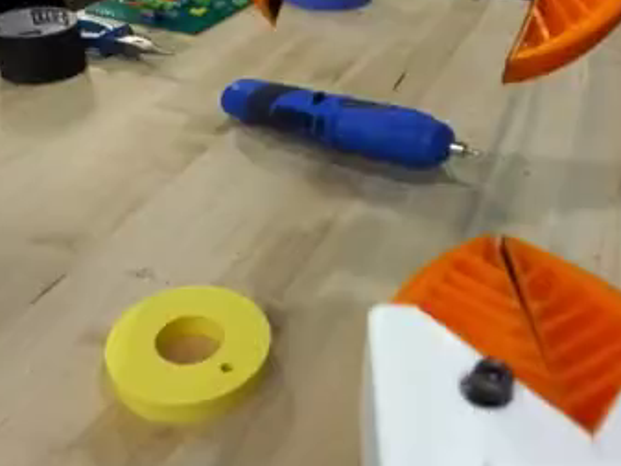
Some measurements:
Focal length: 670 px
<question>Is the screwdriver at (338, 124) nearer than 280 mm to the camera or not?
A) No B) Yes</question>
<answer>A</answer>
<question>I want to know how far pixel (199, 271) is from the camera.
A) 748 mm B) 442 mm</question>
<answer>B</answer>
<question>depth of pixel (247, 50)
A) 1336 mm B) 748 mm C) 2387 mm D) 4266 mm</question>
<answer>B</answer>
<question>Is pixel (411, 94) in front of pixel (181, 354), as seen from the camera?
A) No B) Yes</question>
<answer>A</answer>
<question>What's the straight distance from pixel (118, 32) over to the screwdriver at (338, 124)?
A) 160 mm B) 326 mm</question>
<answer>B</answer>
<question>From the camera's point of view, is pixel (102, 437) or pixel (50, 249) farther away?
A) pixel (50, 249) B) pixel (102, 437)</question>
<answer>A</answer>
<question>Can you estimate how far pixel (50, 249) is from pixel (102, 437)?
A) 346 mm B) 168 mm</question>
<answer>B</answer>
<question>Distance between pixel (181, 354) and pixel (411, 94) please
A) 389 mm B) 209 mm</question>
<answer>A</answer>
